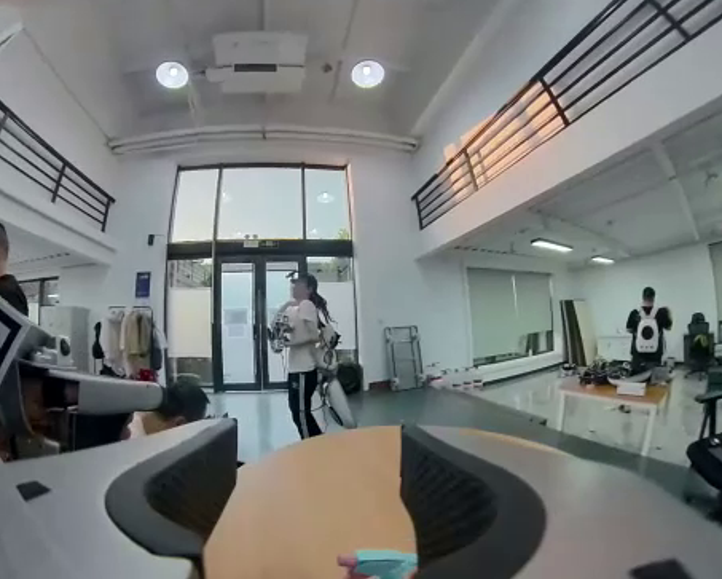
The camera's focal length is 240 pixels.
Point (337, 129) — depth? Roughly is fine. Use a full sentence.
Point (337, 129) sits 4.09m from the camera.

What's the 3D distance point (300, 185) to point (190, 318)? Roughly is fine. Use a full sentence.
In the real scene, point (300, 185) and point (190, 318) are separated by 3.21m, point to point.

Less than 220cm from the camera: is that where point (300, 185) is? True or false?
false

